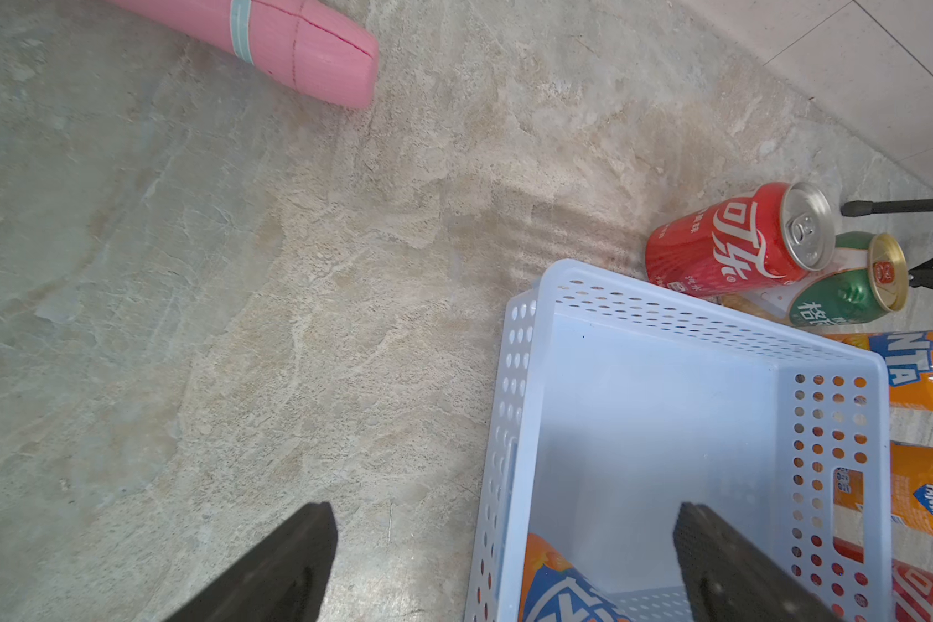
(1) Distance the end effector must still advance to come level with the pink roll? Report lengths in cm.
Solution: 16.4 cm.
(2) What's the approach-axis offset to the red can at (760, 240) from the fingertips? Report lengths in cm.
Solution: 15.8 cm.
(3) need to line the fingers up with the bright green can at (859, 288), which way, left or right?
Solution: Right.
